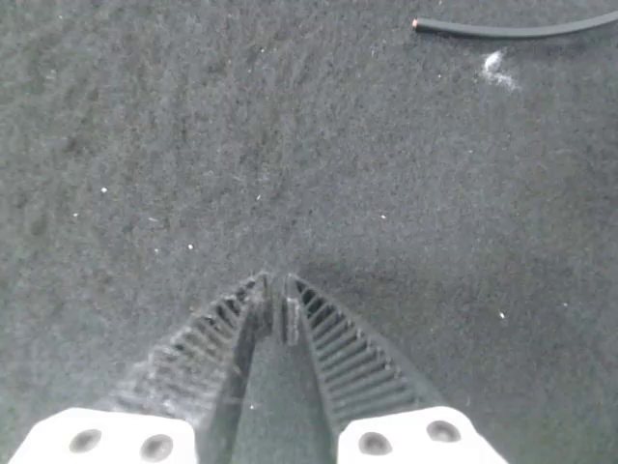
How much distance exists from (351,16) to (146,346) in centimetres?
12.3

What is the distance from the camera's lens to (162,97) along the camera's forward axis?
142 millimetres

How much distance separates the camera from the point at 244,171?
5.51 inches

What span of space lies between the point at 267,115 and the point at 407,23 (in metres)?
0.05

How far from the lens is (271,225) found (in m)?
0.14

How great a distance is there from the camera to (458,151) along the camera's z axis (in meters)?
0.14

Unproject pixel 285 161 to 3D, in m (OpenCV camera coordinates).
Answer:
(-0.006, -0.020, 0.140)

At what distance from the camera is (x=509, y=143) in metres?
0.14

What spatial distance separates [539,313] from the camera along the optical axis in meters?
0.14

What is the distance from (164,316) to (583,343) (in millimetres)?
130

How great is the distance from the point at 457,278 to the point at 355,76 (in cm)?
7.2

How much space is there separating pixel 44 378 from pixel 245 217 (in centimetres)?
8.0

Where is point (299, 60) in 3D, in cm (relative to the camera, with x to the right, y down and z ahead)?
(-0.1, -5.3, 14.1)

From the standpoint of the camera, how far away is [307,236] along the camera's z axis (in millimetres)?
139

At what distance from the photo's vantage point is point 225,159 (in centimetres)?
14.0

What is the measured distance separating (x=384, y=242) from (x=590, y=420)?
3.28 inches

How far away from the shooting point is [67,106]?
0.468ft

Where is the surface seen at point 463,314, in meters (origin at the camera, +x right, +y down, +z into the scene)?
(0.050, 0.028, 0.137)
